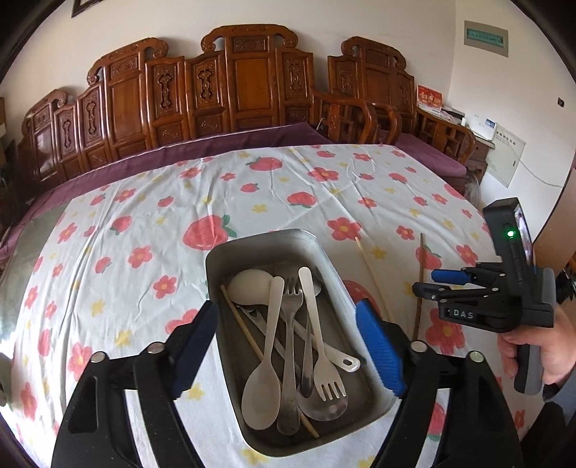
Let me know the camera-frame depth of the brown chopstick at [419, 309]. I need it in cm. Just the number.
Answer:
23.4
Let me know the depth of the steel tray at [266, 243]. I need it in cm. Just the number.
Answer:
25.0
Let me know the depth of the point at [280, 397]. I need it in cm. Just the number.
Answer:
15.9
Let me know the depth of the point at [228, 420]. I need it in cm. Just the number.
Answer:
14.9
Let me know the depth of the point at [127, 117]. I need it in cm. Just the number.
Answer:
80.1
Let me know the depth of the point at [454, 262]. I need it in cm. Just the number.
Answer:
29.0
